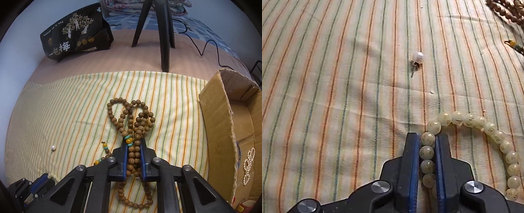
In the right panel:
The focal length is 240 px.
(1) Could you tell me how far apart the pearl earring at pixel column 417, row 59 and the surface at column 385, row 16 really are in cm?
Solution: 5.0 cm.
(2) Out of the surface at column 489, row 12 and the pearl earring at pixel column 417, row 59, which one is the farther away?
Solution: The surface at column 489, row 12.
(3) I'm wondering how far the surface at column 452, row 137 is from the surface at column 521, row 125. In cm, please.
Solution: 5.1 cm.
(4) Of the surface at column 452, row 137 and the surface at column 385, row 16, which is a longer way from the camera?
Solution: The surface at column 385, row 16.
